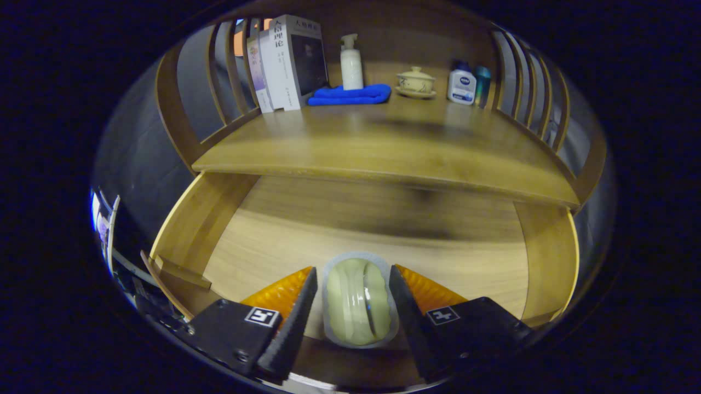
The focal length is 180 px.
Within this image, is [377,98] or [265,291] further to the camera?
[377,98]

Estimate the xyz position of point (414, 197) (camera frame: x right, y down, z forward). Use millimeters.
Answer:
(91, -2, 259)

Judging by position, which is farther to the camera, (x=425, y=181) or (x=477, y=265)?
(x=477, y=265)

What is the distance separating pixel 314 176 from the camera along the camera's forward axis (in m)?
0.131

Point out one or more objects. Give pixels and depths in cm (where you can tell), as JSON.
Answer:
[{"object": "white pump bottle", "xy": [351, 63]}, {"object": "folded blue cloth", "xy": [350, 95], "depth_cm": 24.6}, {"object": "countertop stand books", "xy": [285, 60]}, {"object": "wooden drawer", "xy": [307, 230], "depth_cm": 22.9}, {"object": "clear plastic pack", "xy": [358, 301]}, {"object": "saucer", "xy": [416, 95], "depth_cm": 27.3}]

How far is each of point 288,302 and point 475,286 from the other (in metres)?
0.204

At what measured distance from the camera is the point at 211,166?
0.157m

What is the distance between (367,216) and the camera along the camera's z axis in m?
0.239

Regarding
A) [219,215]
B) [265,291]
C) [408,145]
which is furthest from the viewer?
[219,215]

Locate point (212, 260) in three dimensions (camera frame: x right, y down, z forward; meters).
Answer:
(-0.225, 0.111, 0.190)

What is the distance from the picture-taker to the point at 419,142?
14.3 centimetres

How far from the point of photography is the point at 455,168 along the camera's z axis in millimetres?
116

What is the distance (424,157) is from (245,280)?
0.259 metres

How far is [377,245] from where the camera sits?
8.13 inches

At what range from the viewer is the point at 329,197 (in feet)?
0.877

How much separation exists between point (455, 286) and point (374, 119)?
249 mm

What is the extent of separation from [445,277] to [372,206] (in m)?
0.151

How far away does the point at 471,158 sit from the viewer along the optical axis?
12.3 centimetres
